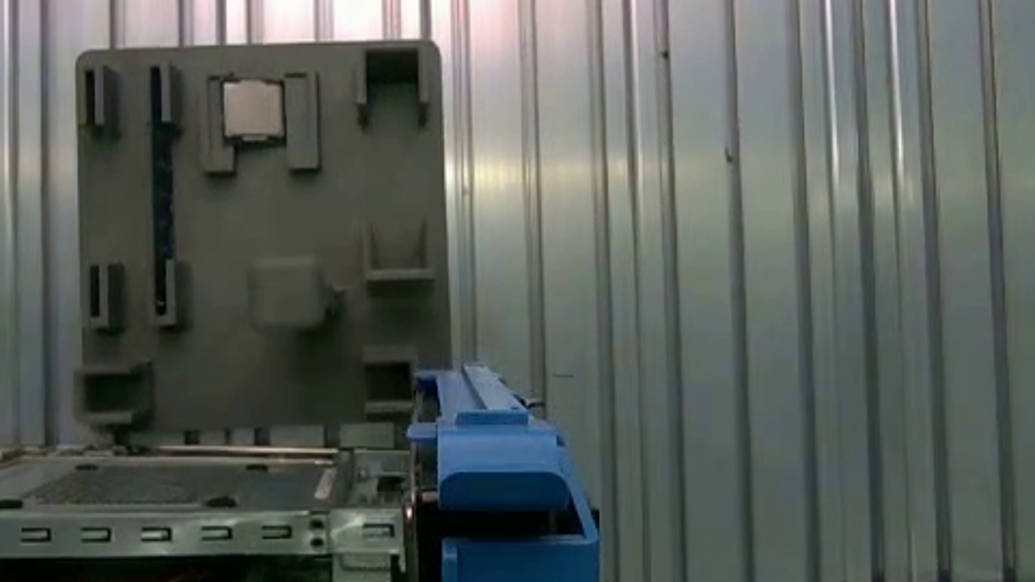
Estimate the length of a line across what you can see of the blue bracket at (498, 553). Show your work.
True size ≈ 2.1 cm
Endpoints: (443, 560), (598, 543)
Apparent size = √((598 − 443)² + (560 − 543)²) = 156 px
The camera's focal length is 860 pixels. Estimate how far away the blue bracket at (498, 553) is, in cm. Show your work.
Depth = focal length × true size ÷ apparent size = 860 × 2.1 ÷ 156 = 11.6 cm
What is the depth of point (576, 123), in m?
0.505
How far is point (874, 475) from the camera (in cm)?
50.4
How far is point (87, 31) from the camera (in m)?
0.496
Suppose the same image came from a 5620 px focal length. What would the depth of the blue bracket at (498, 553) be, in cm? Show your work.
Depth = focal length × true size ÷ apparent size = 5620 × 2.1 ÷ 156 = 75.7 cm
